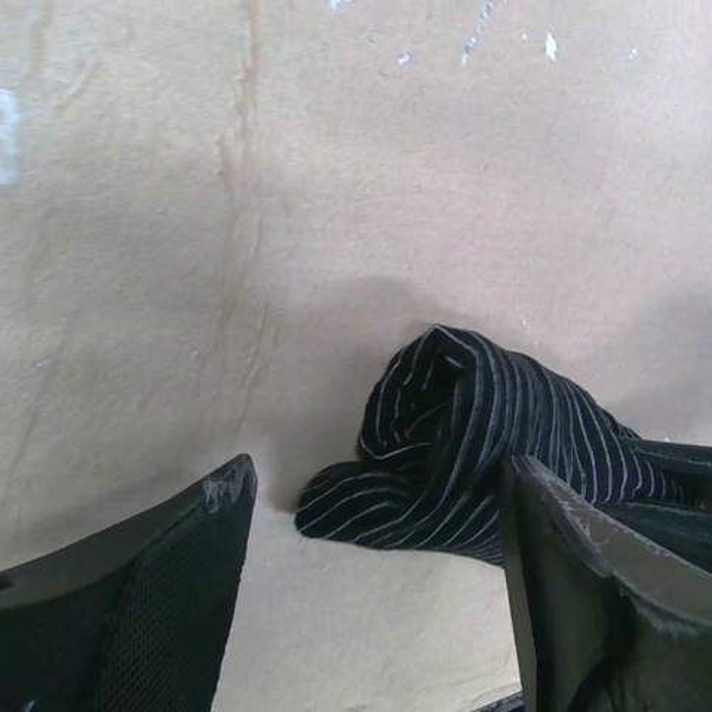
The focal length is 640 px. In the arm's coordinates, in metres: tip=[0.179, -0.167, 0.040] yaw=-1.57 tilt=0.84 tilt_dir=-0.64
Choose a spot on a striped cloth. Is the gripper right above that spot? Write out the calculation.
Striped cloth: pixel (472, 407)
Spot straight below the gripper: (326, 433)
Offset right in the image ≈ 0.023 m
Offset up in the image ≈ 0.012 m
Image right, in the arm's axes = (cos(yaw), sin(yaw)) = (cos(-1.57), sin(-1.57)) = (0.001, -1.000)
Image up, in the arm's axes = (-sin(yaw), cos(yaw)) = (1.000, 0.001)
Move = offset right × image right + offset up × image up = 0.023 × (0.001, -1.000) + 0.012 × (1.000, 0.001) = (0.012, -0.023) m
Goal = tip + move = (0.179, -0.167) + (0.012, -0.023) = (0.191, -0.190) m
Distance to move = √(0.012² + (-0.023)²) = 0.026 m
Lined up (within 0.02 m)? 0.026 ≥ 0.02, so no
